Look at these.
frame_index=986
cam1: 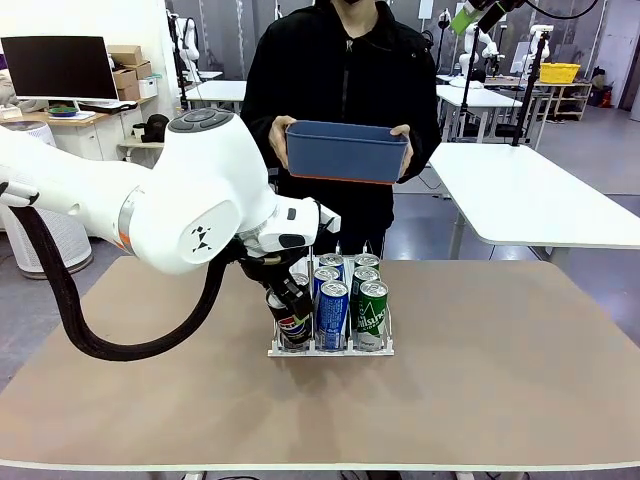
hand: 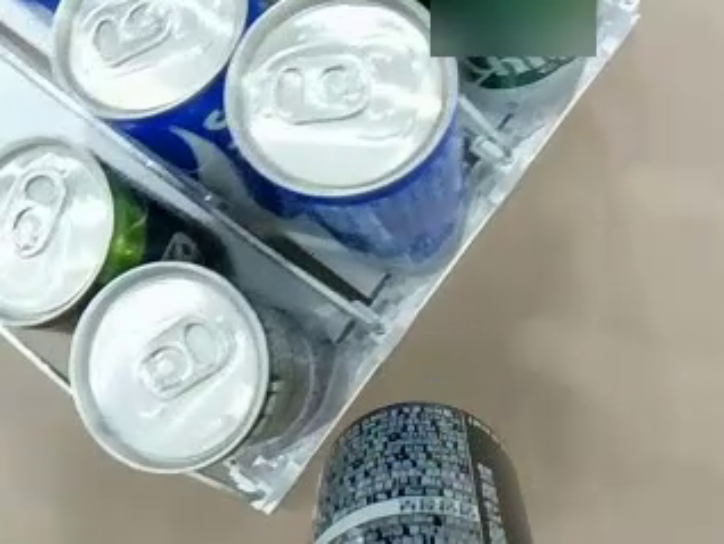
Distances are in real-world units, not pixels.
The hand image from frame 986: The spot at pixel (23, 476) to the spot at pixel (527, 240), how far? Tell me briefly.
About 23.8 centimetres.

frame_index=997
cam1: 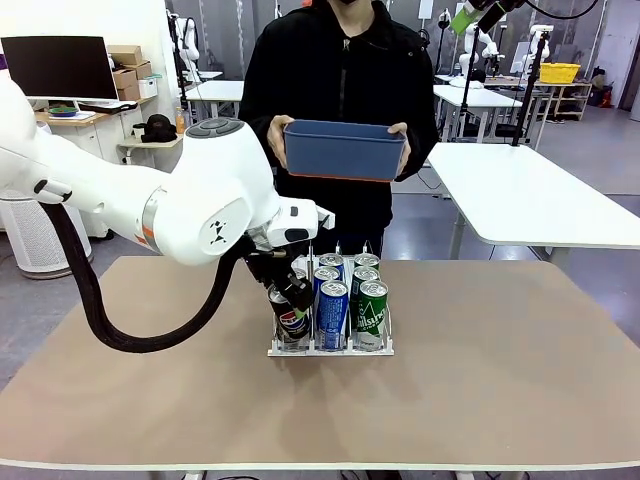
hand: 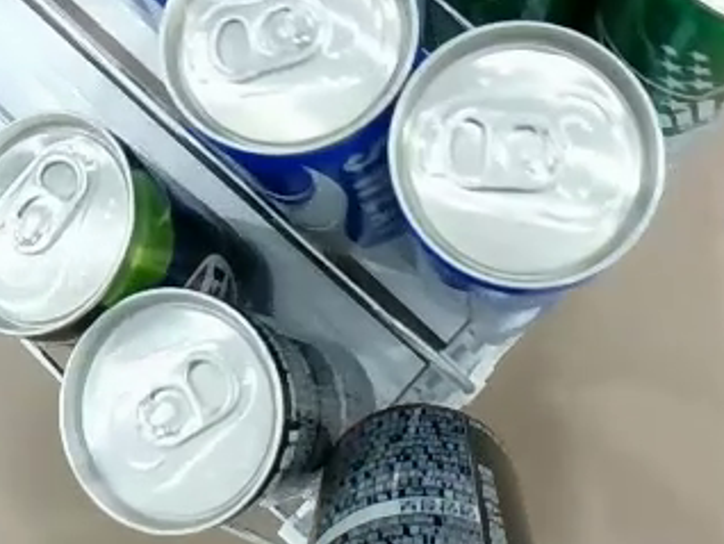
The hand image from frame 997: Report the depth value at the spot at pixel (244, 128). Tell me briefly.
Somewhere near 15.8 centimetres.

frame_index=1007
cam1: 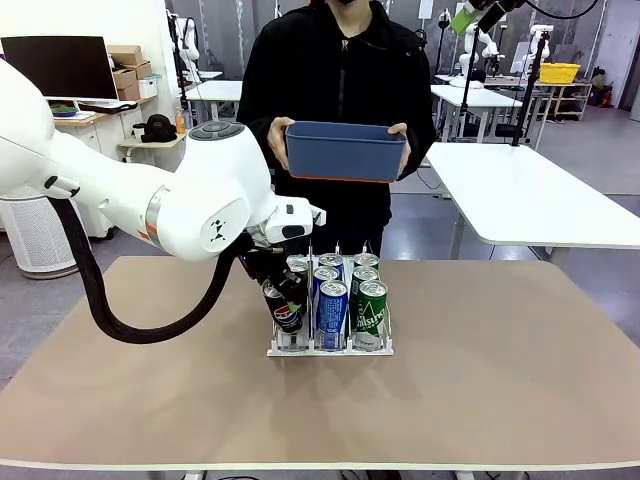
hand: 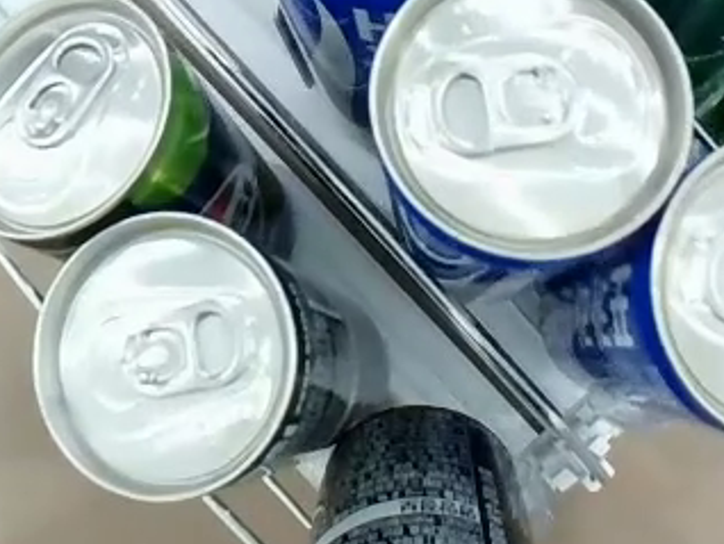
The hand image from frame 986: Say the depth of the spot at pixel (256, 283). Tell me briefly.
About 31.9 centimetres.

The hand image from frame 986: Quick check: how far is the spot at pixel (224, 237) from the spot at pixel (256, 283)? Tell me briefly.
Somewhere around 2.3 centimetres.

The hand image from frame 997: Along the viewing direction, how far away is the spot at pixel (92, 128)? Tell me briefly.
Looks like 17.7 centimetres.

